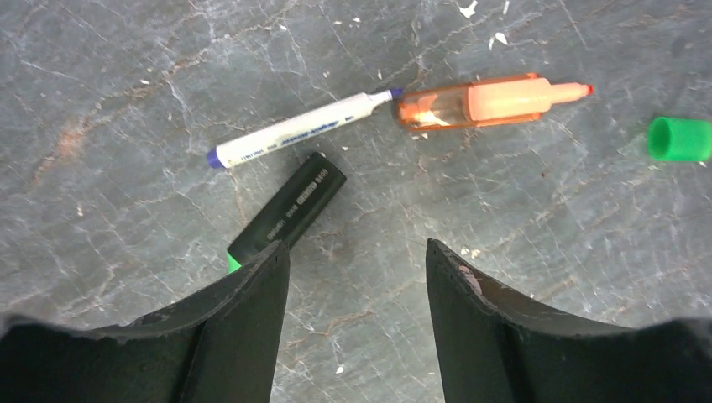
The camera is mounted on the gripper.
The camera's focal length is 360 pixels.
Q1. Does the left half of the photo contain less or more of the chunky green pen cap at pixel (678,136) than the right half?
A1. less

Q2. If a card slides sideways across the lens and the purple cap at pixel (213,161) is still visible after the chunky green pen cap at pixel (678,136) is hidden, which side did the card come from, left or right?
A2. right

